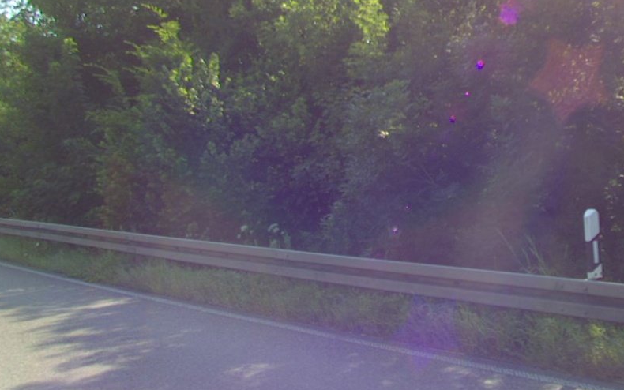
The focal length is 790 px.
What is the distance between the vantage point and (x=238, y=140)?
15.2m

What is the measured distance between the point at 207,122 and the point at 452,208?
7358mm

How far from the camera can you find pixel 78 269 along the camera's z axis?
42.4 ft

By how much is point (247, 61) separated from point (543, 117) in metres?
11.1

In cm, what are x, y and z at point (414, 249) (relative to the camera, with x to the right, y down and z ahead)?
(125, 65, 955)

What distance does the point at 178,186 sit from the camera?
47.6 feet

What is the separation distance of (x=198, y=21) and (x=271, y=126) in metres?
7.51

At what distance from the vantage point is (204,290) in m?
10.1

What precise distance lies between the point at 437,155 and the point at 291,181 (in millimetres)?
4363

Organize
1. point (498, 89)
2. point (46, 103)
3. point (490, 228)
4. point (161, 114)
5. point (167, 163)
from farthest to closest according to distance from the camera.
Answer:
point (46, 103) → point (161, 114) → point (167, 163) → point (498, 89) → point (490, 228)

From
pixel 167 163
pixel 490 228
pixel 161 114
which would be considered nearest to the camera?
pixel 490 228

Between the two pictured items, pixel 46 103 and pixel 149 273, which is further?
pixel 46 103

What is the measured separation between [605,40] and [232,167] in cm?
735

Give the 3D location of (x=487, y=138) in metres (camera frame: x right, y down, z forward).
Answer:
(2.29, -0.71, 10.06)

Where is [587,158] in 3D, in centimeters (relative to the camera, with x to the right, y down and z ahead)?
(345, -44, 955)

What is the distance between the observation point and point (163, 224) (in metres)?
14.4

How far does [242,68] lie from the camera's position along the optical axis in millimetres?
19416

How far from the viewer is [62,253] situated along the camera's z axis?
49.8 feet

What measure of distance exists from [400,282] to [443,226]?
1.63 m

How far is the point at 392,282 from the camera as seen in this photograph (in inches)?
311

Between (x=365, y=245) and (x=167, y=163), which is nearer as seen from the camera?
(x=365, y=245)

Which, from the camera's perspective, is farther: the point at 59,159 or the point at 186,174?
the point at 59,159

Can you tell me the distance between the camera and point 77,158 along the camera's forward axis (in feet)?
66.2
